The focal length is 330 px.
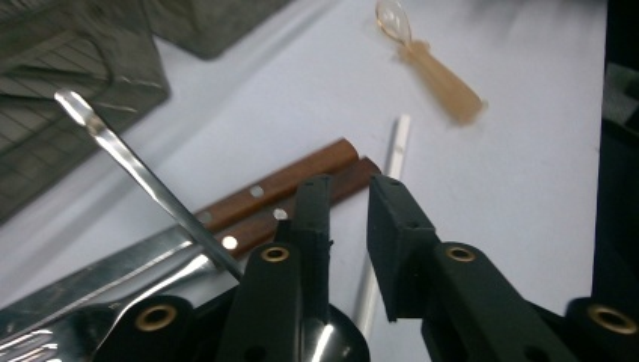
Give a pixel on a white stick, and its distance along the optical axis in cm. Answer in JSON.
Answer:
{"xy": [398, 144], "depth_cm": 19.9}

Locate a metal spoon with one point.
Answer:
[136,166]

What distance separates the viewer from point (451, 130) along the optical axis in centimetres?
21.1

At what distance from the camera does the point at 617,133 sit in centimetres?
34.9

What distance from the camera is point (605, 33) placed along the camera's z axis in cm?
30.3

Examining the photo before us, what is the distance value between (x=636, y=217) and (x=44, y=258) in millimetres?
400

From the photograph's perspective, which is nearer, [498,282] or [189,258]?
[498,282]

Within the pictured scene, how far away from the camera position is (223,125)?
0.643 feet

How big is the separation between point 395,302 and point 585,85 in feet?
0.918

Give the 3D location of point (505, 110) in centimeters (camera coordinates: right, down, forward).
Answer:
(13.1, -4.9, 22.7)

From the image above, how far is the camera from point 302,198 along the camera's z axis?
9.1 cm

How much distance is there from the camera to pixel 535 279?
0.157 metres

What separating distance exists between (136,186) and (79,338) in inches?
2.85

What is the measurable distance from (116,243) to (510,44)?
32.3cm

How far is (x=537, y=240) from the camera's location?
0.170m

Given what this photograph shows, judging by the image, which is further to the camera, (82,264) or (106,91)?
(106,91)

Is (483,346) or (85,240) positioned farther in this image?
(85,240)

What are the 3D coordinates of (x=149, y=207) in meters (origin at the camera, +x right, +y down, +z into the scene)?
(-0.083, 0.013, 0.161)

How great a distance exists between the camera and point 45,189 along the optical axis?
16.1 centimetres
